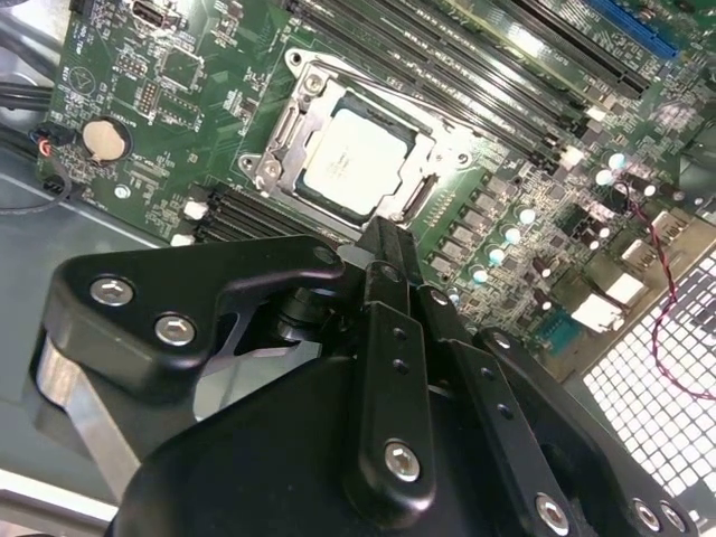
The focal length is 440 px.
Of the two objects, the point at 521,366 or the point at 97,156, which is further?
the point at 97,156

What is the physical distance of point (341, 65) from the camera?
20.7 cm

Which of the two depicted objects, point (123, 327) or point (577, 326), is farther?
point (577, 326)

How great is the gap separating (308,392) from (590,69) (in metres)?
0.209

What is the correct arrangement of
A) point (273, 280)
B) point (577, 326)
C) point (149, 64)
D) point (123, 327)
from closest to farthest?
point (123, 327), point (273, 280), point (149, 64), point (577, 326)

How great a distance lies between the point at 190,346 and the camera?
6.9 centimetres

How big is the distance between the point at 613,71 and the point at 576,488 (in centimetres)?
18.9

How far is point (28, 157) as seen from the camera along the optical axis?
243 millimetres

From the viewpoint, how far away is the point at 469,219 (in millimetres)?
237

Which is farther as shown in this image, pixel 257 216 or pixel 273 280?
pixel 257 216

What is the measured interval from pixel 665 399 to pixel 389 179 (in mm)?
164

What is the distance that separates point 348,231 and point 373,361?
0.169 meters

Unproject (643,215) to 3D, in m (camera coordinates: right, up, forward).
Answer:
(0.144, 0.025, 0.220)

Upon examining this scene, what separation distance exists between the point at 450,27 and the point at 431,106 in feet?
0.115

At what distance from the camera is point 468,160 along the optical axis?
8.97 inches

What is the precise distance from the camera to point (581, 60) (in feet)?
0.669

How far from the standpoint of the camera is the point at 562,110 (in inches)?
8.43

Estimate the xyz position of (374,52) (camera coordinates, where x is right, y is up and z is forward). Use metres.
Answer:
(0.008, 0.099, 0.204)

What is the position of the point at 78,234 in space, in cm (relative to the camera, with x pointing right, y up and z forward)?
(-14.0, 1.6, 22.2)

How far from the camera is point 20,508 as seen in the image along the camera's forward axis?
0.122 meters

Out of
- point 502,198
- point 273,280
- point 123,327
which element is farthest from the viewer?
point 502,198

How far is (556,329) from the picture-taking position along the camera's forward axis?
268 millimetres

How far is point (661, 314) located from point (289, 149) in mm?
190
